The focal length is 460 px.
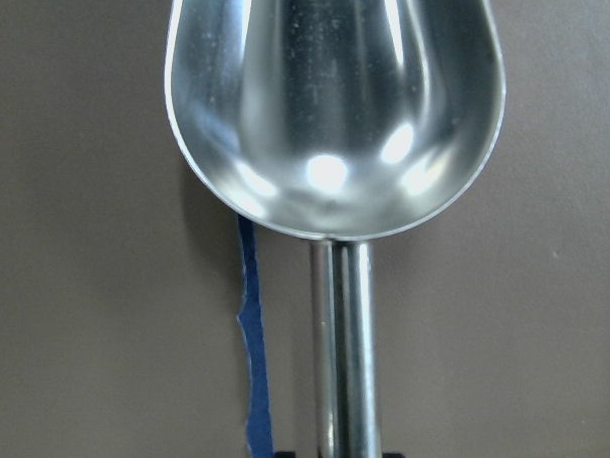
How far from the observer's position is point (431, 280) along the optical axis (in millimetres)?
183

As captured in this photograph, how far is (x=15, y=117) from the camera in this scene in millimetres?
169

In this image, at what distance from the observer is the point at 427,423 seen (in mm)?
187

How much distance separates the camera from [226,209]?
0.579ft

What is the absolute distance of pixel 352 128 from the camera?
15.3cm

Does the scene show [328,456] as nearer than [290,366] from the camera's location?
Yes

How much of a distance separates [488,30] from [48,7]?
0.506ft

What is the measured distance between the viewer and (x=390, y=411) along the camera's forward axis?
0.19m

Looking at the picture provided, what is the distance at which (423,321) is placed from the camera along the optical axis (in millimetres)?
184

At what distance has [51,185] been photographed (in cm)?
17.2

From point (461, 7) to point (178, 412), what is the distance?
17.7 cm

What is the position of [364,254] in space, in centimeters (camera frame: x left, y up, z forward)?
(-1.6, -0.7, 12.9)

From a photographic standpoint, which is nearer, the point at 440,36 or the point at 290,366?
the point at 440,36

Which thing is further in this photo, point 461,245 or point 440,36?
point 461,245

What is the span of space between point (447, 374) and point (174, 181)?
131 mm

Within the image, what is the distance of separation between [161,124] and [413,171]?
0.09 m

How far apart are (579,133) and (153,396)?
0.20 meters

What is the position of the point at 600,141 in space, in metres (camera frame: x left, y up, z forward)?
(-0.117, 0.035, 0.184)

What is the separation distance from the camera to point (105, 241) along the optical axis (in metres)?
0.17

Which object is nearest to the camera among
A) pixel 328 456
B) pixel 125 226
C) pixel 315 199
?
pixel 328 456

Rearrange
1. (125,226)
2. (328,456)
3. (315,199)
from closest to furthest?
(328,456) → (315,199) → (125,226)

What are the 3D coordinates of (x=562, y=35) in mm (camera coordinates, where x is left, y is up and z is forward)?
(-100, 75, 180)

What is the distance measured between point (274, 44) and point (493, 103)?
0.237 feet
